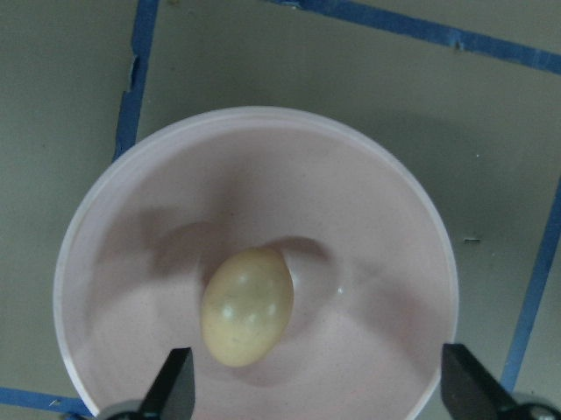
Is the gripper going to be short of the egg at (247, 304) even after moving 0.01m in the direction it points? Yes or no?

Yes.

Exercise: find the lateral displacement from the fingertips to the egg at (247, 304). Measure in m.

0.028m to the left.

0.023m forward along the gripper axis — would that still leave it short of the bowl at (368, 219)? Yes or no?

Yes.

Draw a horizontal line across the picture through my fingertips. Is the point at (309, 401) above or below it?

Below.

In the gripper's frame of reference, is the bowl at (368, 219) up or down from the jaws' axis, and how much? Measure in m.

0.050m up.

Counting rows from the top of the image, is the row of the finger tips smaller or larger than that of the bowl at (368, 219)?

Larger.

